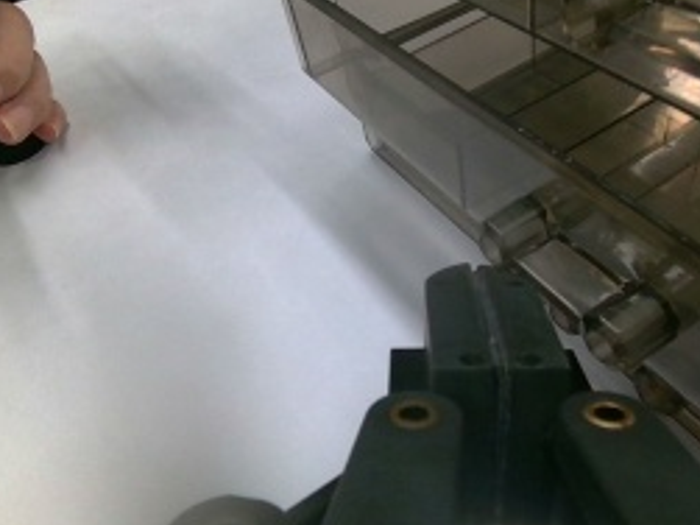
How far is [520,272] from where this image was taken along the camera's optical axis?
101mm

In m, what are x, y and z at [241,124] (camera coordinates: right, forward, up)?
(-0.041, 0.241, 0.053)

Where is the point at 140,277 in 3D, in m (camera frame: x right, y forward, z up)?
(-0.064, 0.196, -0.005)

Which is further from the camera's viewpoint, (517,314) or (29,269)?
(29,269)

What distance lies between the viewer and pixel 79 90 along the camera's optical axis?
0.290 metres

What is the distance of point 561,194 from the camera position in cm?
8.3

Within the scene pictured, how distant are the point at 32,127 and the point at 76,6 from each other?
0.509 feet

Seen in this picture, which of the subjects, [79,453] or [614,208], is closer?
[614,208]

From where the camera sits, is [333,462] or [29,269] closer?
[333,462]

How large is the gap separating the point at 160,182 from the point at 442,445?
18.7 centimetres

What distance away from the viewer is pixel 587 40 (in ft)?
0.270

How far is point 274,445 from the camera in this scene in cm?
14.5

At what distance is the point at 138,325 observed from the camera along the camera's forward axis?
0.183 meters

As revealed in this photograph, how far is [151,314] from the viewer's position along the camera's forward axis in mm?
184

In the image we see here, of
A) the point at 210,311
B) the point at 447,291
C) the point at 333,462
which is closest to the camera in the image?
the point at 447,291

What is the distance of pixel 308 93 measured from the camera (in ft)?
0.807

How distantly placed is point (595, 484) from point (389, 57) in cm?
8.3

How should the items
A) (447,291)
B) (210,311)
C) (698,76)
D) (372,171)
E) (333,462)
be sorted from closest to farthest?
(698,76) < (447,291) < (333,462) < (210,311) < (372,171)

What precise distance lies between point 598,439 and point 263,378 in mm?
110

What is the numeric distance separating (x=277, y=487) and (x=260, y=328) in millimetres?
47

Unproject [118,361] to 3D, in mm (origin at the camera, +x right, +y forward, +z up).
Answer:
(-63, 175, -28)

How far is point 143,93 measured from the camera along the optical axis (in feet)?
0.903

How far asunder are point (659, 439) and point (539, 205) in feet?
0.133
